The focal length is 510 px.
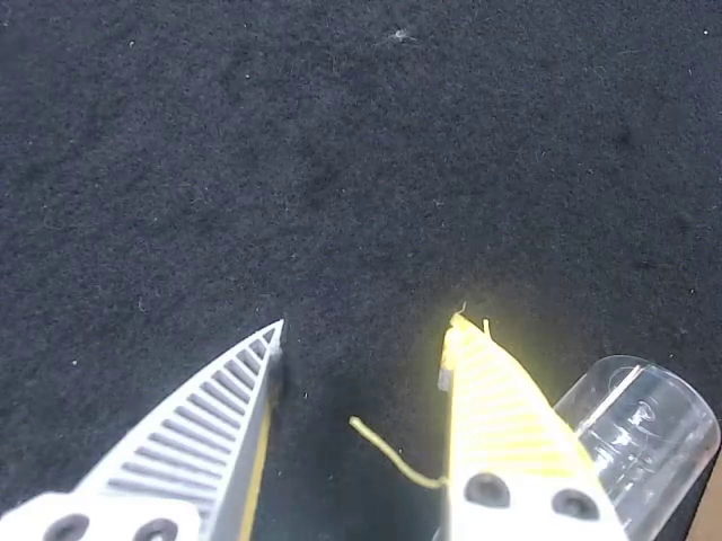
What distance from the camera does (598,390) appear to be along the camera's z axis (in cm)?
16.2

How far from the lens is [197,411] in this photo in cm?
9.3

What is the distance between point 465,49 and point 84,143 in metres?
0.17

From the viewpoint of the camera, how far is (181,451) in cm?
8.4

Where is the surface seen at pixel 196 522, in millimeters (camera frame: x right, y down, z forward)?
(-21, 35, 70)

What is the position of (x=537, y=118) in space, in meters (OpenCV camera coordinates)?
(0.087, -0.067, 0.236)

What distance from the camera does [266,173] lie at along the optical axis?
0.637 feet

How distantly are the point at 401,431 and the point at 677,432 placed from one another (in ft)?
0.26

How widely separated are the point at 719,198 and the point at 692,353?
0.278ft

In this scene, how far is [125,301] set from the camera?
166mm

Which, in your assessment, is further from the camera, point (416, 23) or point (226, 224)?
point (416, 23)

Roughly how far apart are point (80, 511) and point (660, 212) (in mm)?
244

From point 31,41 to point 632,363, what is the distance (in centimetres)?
24.5

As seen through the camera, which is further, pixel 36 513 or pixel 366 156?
pixel 366 156

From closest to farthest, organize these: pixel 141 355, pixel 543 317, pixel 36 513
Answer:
pixel 36 513, pixel 141 355, pixel 543 317

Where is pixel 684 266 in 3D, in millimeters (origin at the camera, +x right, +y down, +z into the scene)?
(143, 1, 220)

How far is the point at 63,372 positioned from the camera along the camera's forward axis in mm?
154

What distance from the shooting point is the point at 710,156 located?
25.1cm

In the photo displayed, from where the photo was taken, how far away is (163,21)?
0.21 m

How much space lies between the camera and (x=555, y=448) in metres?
0.09

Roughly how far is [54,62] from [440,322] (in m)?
0.17

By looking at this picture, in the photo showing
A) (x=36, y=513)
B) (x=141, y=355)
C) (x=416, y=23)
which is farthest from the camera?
(x=416, y=23)

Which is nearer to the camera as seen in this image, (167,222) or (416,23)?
(167,222)
